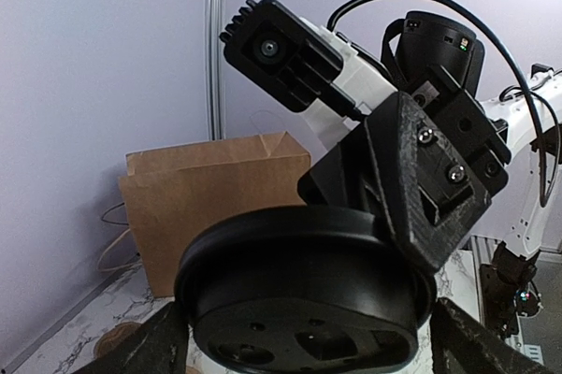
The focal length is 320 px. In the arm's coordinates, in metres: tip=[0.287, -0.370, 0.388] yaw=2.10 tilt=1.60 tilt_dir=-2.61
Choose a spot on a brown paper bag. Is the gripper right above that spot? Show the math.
Brown paper bag: at (180, 191)
Where the gripper would land: (307, 319)
Gap right in the picture ~ -0.187 m
Gap up in the picture ~ 0.335 m
Picture right, in the arm's axes = (cos(yaw), sin(yaw)) = (cos(2.10), sin(2.10)) = (-0.505, 0.863)
Picture up, in the arm's axes = (-sin(yaw), cos(yaw)) = (-0.863, -0.505)
Move = gap right * picture right + gap up * picture up = -0.187 * (-0.505, 0.863) + 0.335 * (-0.863, -0.505) = (-0.195, -0.331) m
New position = tip + move = (0.287, -0.370) + (-0.195, -0.331) = (0.092, -0.701) m
Distance to move = sqrt((-0.195)**2 + (-0.331)**2) = 0.384 m
Lined up (within 0.02 m)? 0.384 >= 0.02, so no
